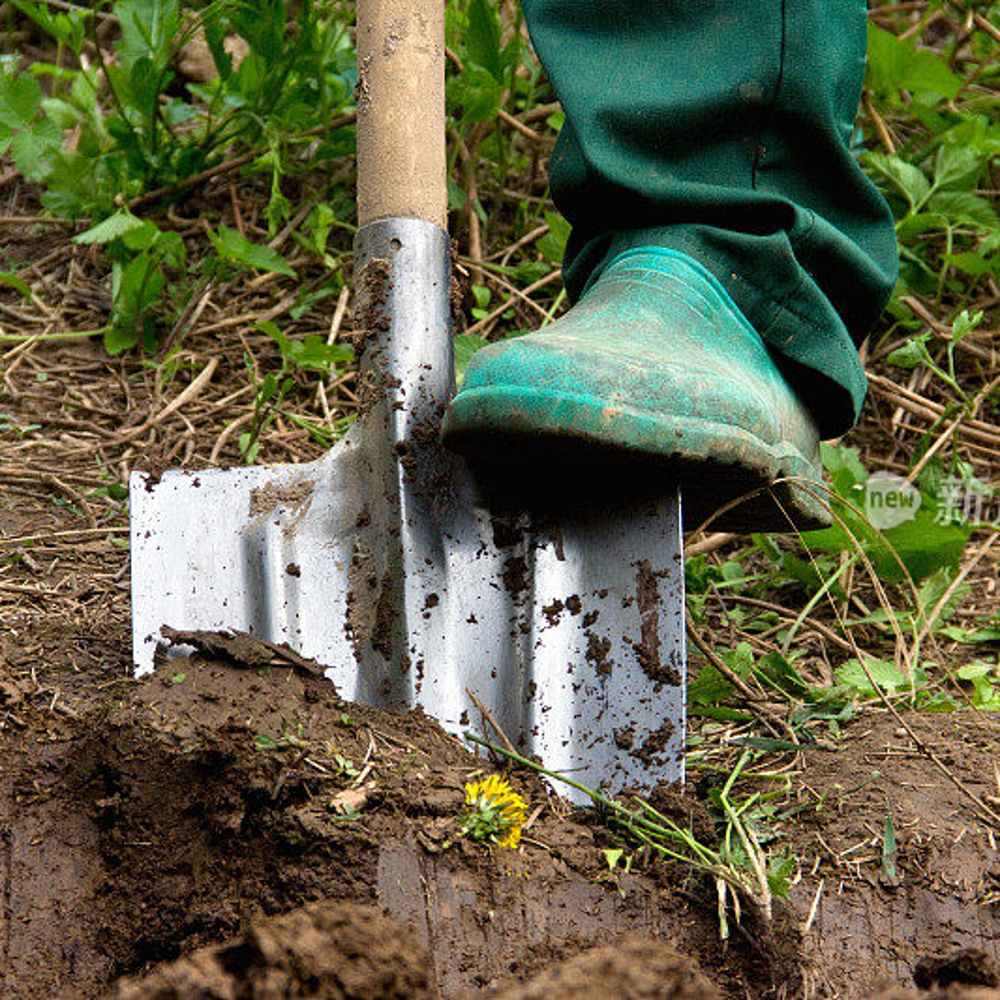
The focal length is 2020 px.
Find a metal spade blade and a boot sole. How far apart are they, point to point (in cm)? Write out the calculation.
Metal spade blade: at (434, 561), depth ≈ 84.5 cm
Boot sole: at (593, 458), depth ≈ 81.7 cm
Difference in the image plane ≈ 7.8 cm
Depth difference = 84.5 − 81.7 = 2.8 cm
Distance = √(difference in the image plane² + depth difference²) = √(7.8² + 2.8²) = 8.3 cm
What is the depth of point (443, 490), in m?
0.856
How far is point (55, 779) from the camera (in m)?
0.790
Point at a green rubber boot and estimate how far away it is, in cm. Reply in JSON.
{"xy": [650, 400], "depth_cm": 80.8}
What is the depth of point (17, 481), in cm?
100.3
